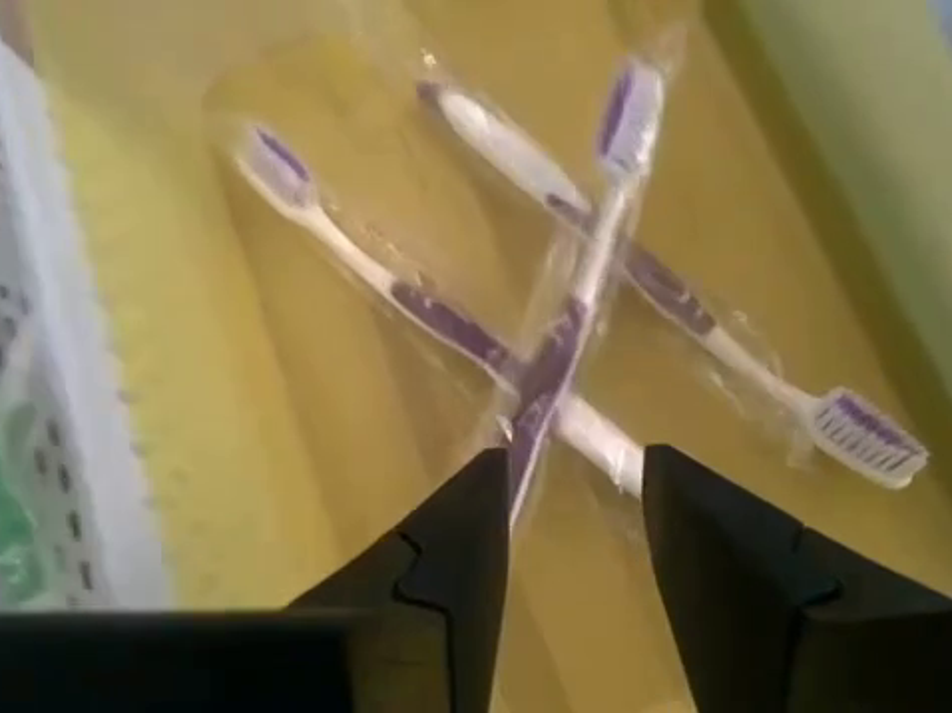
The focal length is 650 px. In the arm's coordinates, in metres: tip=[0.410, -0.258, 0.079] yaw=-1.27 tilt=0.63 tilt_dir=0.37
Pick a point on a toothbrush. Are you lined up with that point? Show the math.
Toothbrush: pixel (859, 437)
Going straight down, the gripper lands at: (576, 495)
Offset right in the image ≈ 0.076 m
Offset up in the image ≈ 0.014 m
Image right, in the arm's axes = (cos(yaw), sin(yaw)) = (cos(-1.27), sin(-1.27)) = (0.296, -0.955)
Image up, in the arm's axes = (-sin(yaw), cos(yaw)) = (0.955, 0.296)
Move = offset right * image right + offset up * image up = 0.076 * (0.296, -0.955) + 0.014 * (0.955, 0.296) = (0.036, -0.068) m
Target = tip + move = (0.410, -0.258) + (0.036, -0.068) = (0.446, -0.326) m
Length of the move = sqrt(0.036^2 + (-0.068)^2) = 0.077 m
Lined up (within 0.02 m)? 0.077 >= 0.02, so no
